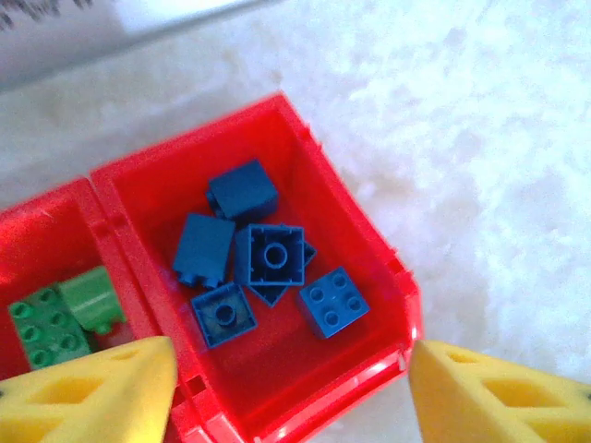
- Which way does the green brick @ x=52, y=337 slide in the picture if it's pulled away from the blue lego @ x=331, y=304, right or left?
- left
- In a left-right mirrored copy of the photo, which side of the blue brick @ x=223, y=309 is the green brick @ x=52, y=337 on, right or left?
- right
- If you cut out the blue brick @ x=223, y=309 and the blue lego @ x=331, y=304 and pasted them in a row keeping their left-to-right order, which would be leftmost, the blue lego @ x=331, y=304 or the blue brick @ x=223, y=309?
- the blue brick
